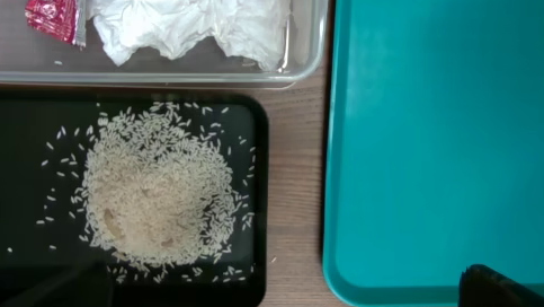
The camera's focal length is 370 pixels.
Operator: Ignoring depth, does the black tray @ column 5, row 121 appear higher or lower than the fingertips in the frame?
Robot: higher
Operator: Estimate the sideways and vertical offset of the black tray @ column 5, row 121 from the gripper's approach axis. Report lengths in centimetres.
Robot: left by 23.6 cm and down by 4.0 cm
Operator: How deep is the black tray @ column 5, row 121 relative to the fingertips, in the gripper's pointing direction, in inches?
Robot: about 8.3 in
